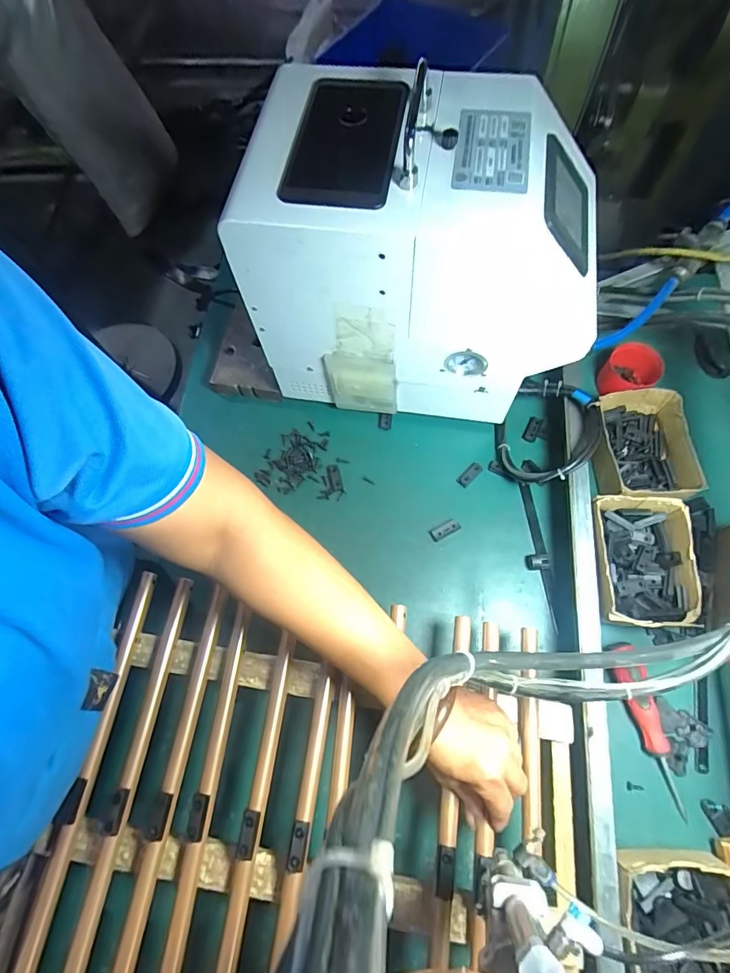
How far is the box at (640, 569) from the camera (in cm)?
49.5
